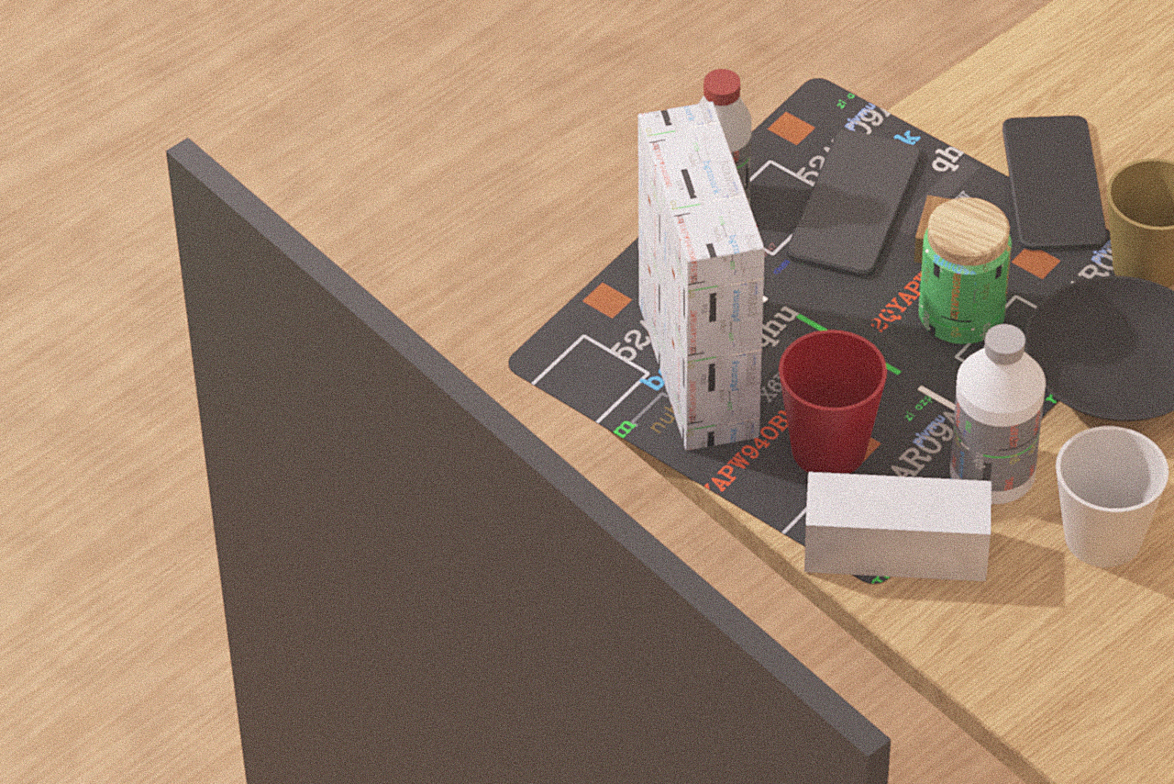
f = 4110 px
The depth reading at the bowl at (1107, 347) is 3.33 m.
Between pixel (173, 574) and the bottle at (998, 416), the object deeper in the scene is pixel (173, 574).
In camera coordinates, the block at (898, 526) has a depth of 3.14 m.
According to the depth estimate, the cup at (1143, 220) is 3.39 m from the camera.
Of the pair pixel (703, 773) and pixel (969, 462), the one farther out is pixel (969, 462).
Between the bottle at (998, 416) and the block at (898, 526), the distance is 0.11 m.
